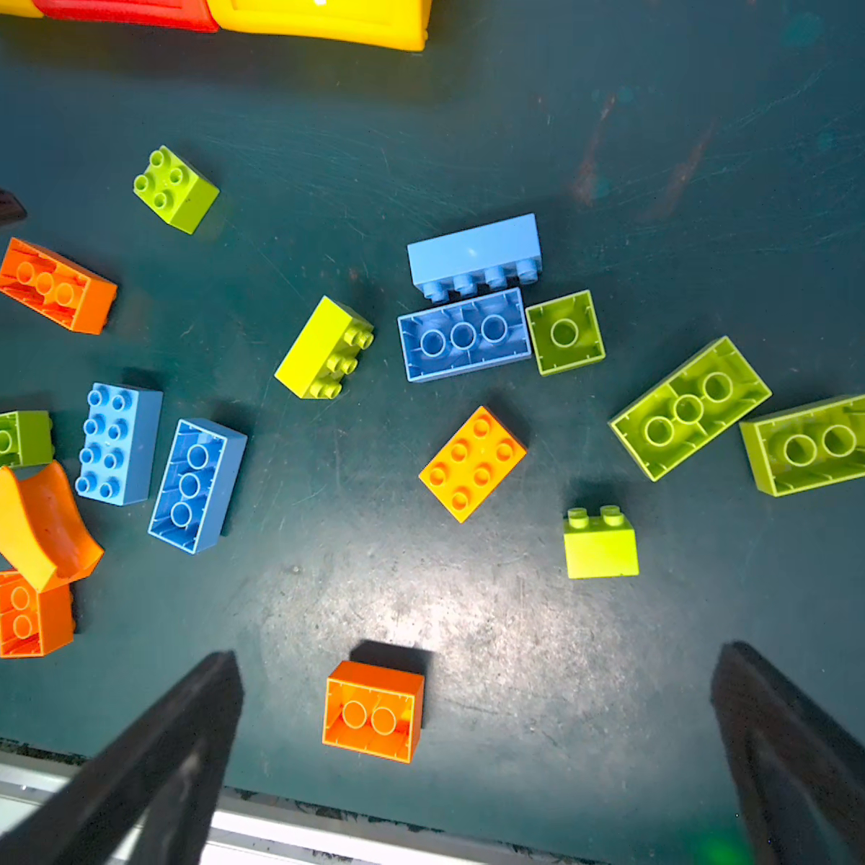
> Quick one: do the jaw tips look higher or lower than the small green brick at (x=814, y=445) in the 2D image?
Lower.
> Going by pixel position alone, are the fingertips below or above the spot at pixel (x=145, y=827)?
Above.
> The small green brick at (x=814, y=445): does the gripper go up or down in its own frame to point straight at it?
Down.
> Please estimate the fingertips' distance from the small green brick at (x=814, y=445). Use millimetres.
200 mm.
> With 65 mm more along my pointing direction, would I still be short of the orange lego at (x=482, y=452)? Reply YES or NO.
YES.
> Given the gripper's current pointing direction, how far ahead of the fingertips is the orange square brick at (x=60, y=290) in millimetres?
231 mm.
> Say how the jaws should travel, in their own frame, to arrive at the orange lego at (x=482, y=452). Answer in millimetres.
Right: 15 mm, down: 44 mm and forward: 146 mm.
